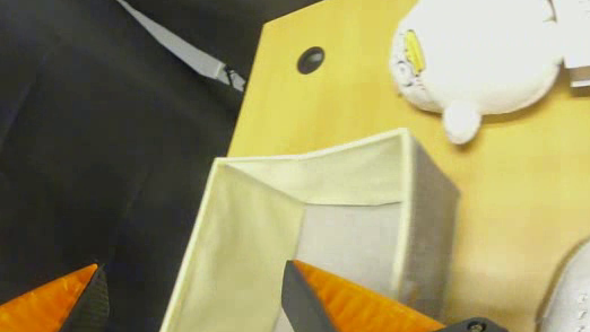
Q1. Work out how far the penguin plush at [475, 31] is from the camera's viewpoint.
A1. 11.5 in

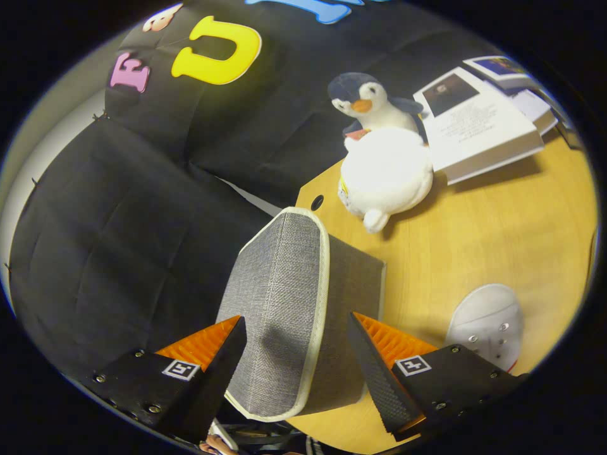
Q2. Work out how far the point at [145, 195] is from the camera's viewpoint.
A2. 31.8 in

